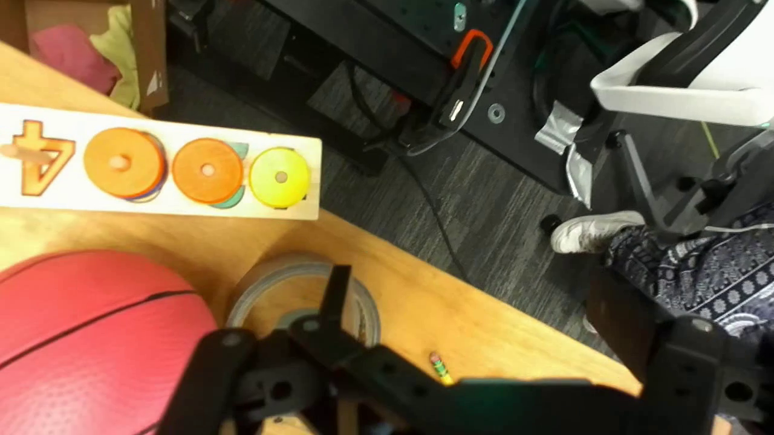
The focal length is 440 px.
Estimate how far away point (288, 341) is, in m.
0.113
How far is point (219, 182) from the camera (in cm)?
24.9
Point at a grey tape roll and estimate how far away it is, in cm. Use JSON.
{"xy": [294, 264], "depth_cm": 25.1}
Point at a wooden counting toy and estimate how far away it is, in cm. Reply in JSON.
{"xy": [84, 161], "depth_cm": 22.8}
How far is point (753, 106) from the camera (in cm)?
31.6
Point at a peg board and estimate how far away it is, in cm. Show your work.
Pixel: (65, 191)
Opposite edges: (156, 213), (161, 121)
Apparent span = √((161 - 156)² + (213 - 121)²) = 92 px
True span ≈ 5.3 cm
Distance = focal length × true span / apparent span = 440 × 5.3 / 92 = 25.3 cm
